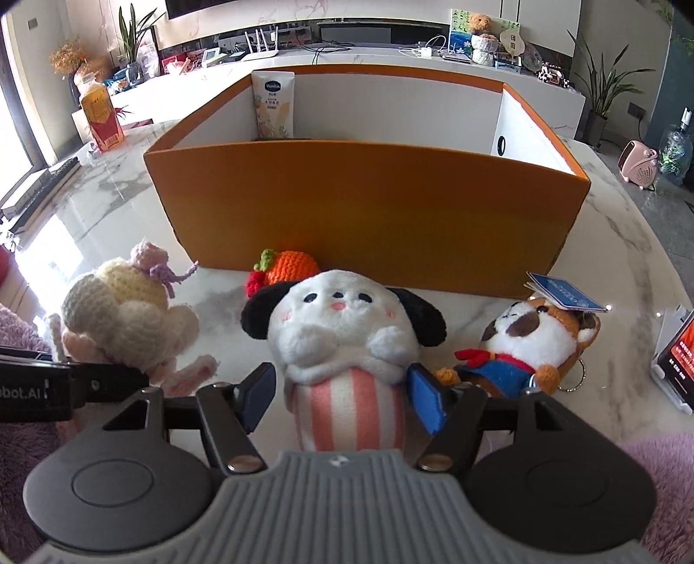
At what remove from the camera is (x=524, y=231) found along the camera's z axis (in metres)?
0.18

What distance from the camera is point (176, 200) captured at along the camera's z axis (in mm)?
208

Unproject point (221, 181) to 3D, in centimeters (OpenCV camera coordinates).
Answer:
(-7.7, -7.1, 19.0)

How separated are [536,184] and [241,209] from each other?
0.19 m

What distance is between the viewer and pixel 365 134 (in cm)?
35.7

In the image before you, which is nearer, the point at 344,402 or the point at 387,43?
the point at 344,402

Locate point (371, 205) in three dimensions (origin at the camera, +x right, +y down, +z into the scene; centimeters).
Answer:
(1.7, -5.2, 18.9)

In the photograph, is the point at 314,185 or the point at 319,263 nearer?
the point at 314,185

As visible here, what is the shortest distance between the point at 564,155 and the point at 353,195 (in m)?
0.15

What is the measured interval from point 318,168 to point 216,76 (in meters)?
1.80

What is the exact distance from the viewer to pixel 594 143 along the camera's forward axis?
4.355 ft

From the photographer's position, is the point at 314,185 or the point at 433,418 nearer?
the point at 433,418

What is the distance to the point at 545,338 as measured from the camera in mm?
142

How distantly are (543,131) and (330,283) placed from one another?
0.21 m

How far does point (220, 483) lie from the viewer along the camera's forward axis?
51 mm

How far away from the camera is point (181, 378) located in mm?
153

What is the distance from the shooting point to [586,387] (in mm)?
182
